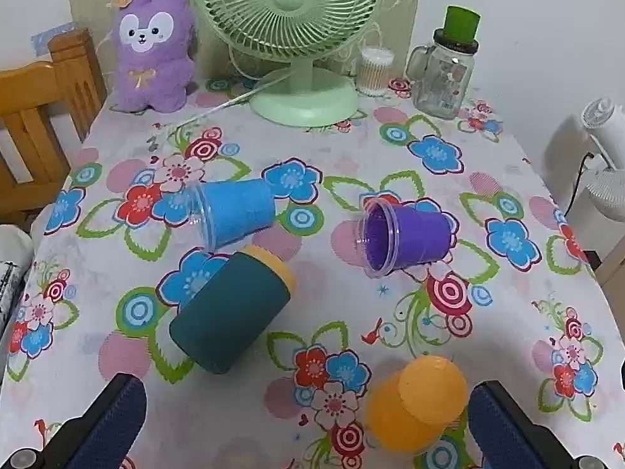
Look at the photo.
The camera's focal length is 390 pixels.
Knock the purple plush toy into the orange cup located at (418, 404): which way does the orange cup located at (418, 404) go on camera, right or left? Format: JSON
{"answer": "right"}
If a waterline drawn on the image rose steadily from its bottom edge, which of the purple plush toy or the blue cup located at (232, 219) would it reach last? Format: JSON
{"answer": "the purple plush toy"}
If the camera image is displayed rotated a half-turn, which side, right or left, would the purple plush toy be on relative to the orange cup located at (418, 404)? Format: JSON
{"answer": "right"}
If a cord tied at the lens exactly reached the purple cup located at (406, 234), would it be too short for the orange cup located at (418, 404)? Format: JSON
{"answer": "no"}
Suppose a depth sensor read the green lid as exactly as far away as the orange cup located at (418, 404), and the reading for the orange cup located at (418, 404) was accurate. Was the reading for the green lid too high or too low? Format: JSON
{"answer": "too low"}
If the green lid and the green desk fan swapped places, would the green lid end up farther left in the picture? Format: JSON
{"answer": "yes"}
